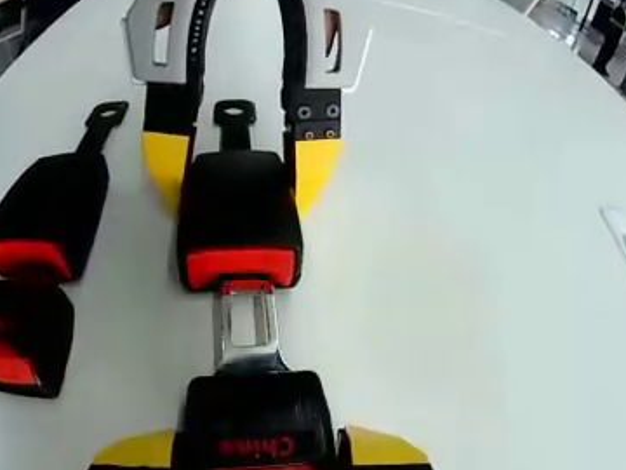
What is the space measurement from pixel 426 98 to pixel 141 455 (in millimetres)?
314

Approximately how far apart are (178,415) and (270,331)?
0.049 metres

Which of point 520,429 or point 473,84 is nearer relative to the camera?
point 520,429

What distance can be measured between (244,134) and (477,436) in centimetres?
20.2

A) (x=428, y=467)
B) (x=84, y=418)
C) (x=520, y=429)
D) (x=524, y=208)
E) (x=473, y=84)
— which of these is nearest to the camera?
(x=428, y=467)

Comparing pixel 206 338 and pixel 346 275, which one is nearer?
pixel 206 338

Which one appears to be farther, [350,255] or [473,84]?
[473,84]

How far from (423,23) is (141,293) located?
50.3 centimetres

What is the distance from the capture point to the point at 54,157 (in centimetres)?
15.9

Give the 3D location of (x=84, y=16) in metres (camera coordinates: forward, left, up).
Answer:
(0.374, 0.292, 0.319)

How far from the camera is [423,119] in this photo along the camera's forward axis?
271mm

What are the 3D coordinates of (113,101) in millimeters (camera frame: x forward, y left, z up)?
(230, 140, 103)

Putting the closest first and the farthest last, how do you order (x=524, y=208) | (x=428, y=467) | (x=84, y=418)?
(x=428, y=467) < (x=84, y=418) < (x=524, y=208)

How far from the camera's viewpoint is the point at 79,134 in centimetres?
21.2

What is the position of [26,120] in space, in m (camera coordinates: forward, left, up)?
(0.219, 0.219, 0.101)

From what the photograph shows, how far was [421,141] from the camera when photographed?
0.251 m

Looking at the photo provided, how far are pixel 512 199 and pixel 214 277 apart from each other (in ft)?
0.686

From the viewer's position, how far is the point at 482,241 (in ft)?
0.675

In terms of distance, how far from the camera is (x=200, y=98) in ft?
0.482

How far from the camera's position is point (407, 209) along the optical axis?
0.683 feet

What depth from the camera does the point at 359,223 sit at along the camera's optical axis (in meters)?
0.196

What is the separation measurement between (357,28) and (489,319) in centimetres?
15.0

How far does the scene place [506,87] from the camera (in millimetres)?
362
